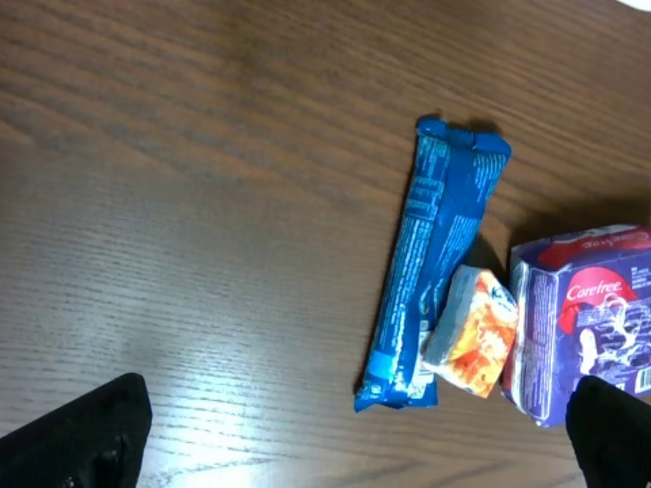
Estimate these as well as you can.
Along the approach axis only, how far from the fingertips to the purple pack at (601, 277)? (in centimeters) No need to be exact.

about 17 cm

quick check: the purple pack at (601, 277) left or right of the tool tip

right

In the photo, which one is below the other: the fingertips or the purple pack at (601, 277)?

the fingertips

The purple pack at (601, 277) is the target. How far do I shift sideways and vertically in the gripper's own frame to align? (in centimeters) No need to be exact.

right 16 cm and down 7 cm

